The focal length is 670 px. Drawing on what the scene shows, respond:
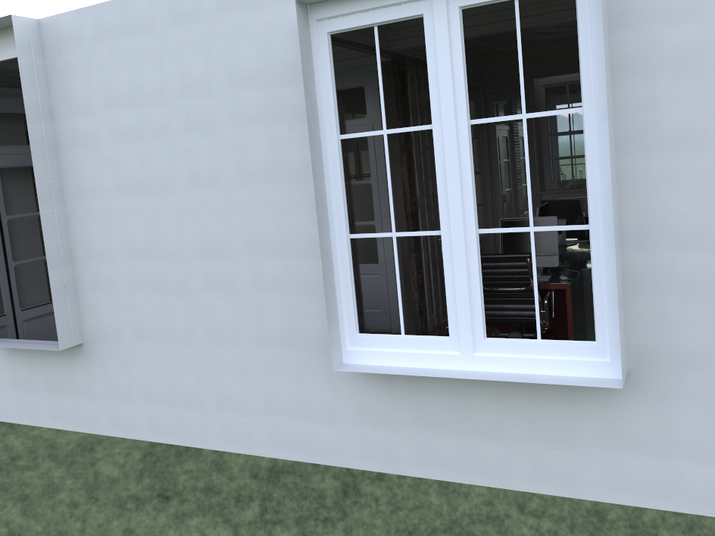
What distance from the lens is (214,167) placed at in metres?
4.16

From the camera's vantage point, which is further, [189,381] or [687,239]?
[189,381]

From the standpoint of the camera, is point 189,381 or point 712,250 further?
point 189,381

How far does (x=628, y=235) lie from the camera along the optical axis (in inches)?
124

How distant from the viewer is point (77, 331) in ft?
16.1

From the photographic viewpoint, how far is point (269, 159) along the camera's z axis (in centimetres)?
397

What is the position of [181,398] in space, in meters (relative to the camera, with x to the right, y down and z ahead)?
(-1.20, 0.89, 4.63)

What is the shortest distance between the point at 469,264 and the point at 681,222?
3.27 feet

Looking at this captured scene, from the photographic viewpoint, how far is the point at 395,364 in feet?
12.1

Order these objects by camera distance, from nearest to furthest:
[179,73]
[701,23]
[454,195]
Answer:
[701,23] → [454,195] → [179,73]

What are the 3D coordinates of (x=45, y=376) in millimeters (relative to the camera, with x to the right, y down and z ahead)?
(-2397, 831, 5229)

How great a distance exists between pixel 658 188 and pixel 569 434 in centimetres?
132

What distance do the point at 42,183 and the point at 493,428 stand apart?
3.41m

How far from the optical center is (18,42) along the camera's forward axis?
4479 millimetres

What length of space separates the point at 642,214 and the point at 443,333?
389 cm

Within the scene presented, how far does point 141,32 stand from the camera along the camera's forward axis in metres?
4.23

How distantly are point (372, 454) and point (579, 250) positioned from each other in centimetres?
362

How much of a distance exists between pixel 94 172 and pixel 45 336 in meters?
2.65

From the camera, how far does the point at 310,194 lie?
3.89 metres

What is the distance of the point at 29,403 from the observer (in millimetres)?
5365

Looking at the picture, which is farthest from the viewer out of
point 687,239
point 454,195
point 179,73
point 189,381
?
point 189,381

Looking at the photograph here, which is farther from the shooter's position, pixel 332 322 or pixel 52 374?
pixel 52 374

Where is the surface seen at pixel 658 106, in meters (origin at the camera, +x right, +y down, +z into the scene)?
(1.37, -0.73, 2.99)
